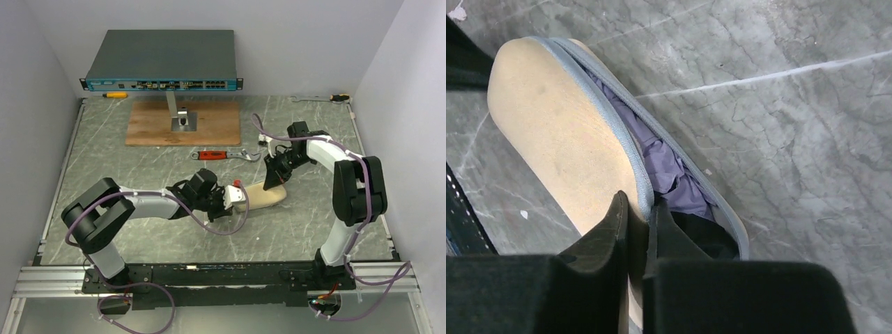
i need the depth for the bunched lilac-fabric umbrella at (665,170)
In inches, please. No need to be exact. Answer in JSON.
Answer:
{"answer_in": 6}
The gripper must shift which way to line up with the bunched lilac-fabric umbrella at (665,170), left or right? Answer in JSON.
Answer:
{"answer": "right"}
